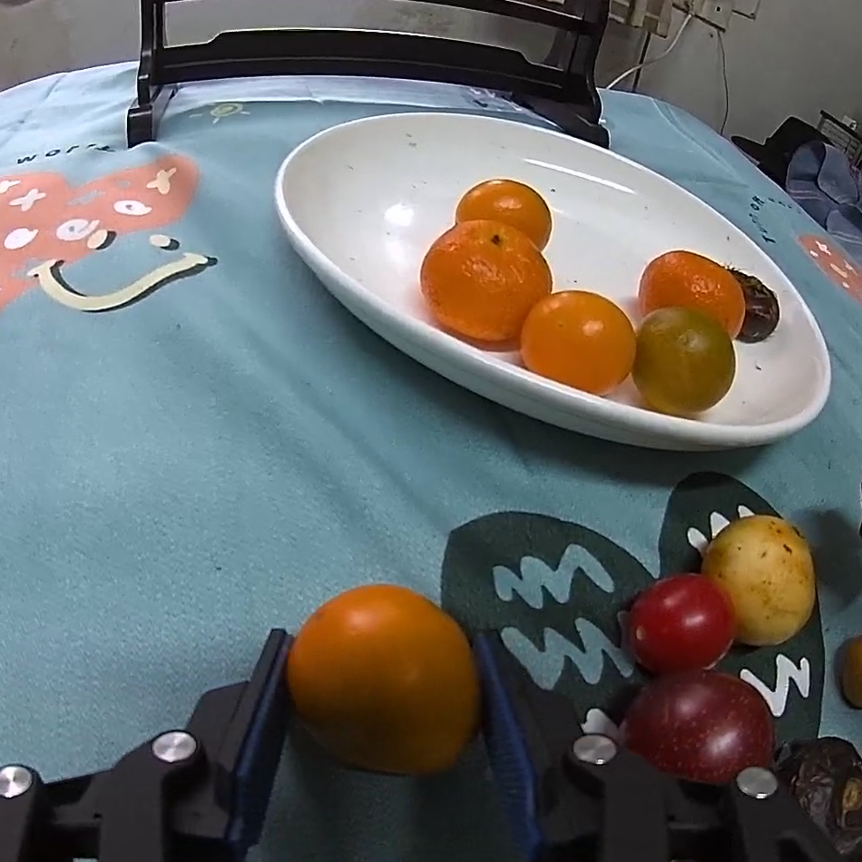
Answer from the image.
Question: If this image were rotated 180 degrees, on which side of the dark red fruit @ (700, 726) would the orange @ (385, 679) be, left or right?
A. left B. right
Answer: B

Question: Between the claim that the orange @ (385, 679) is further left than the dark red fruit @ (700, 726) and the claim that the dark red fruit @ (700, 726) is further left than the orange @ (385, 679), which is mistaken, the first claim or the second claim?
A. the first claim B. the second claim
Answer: B

